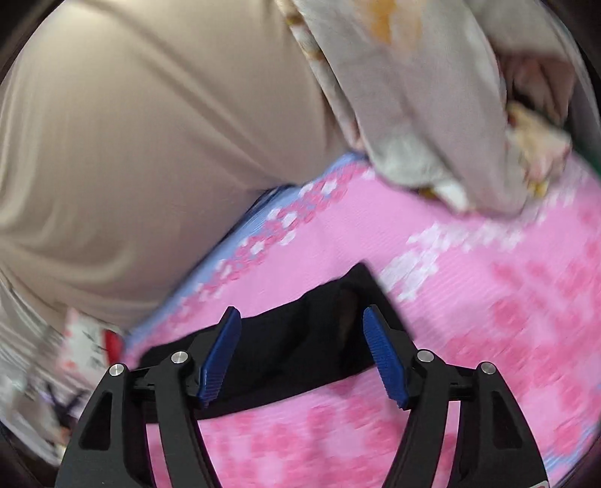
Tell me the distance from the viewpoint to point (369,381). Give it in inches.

7.3 inches

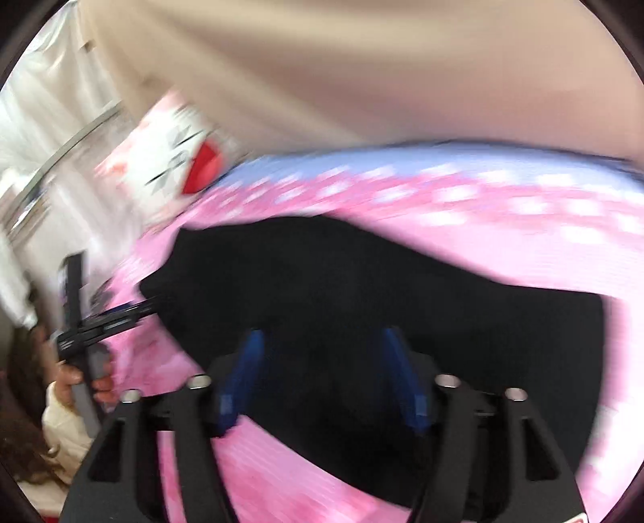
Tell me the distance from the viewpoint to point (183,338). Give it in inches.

10.7 inches

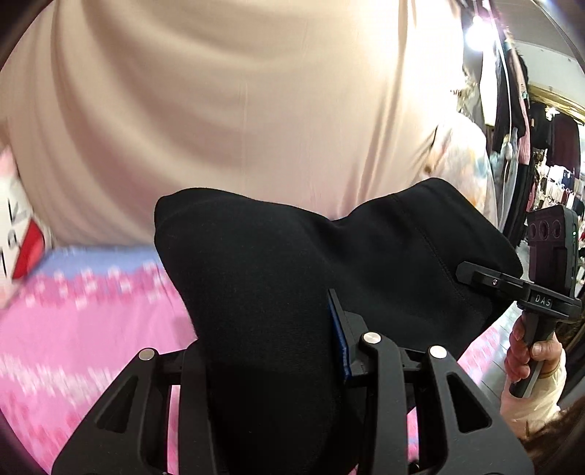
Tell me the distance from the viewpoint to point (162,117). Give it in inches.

13.0 inches

